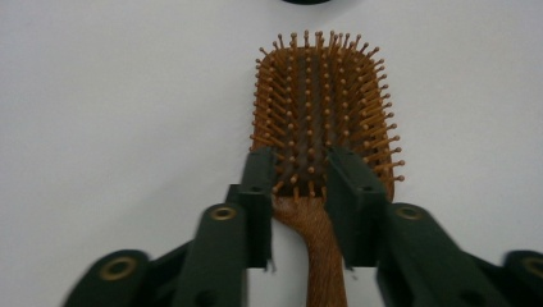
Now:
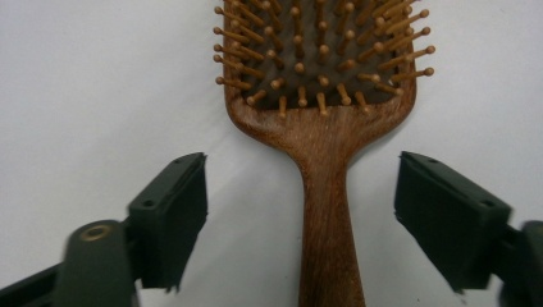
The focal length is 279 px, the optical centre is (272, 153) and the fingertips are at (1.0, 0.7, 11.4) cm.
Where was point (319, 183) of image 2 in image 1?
[321, 256]
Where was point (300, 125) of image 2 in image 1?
[308, 210]
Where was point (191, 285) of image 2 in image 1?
out of view
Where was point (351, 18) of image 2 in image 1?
[346, 125]
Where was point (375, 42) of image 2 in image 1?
[364, 141]
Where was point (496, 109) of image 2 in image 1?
[456, 206]
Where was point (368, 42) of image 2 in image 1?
[357, 141]
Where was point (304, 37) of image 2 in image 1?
[314, 146]
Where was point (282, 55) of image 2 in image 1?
[297, 158]
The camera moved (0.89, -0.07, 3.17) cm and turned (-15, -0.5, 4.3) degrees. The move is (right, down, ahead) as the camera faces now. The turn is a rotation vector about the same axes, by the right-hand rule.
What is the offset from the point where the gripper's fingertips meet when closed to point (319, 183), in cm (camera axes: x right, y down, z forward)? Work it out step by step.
Match in image 1: (321, 256)
Lens distortion: small, but the point shifts too little to triangulate reliably
Depth ≈ 9.9 cm
Right of the camera = (x - centre x) × depth / focal length = (319 - 272) × 9.9 / 279 = 1.7 cm
Down from the camera = (y - centre y) × depth / focal length = (183 - 153) × 9.9 / 279 = 1.1 cm
Offset = (right, down, depth) - fingertips = (1.7, 1.1, 9.9) - (1.0, 0.7, 11.4) = (0.7, 0.4, -1.5) cm
Between the fingers? yes
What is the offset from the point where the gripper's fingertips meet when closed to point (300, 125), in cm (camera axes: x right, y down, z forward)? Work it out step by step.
Match in image 1: (308, 210)
Lens distortion: small, but the point shifts too little to triangulate reliably
Depth ≈ 10.3 cm
Right of the camera = (x - centre x) × depth / focal length = (300 - 272) × 10.3 / 279 = 1.0 cm
Down from the camera = (y - centre y) × depth / focal length = (125 - 153) × 10.3 / 279 = -1.0 cm
Offset = (right, down, depth) - fingertips = (1.0, -1.0, 10.3) - (1.0, 0.7, 11.4) = (0.0, -1.7, -1.1) cm
Between the fingers? no
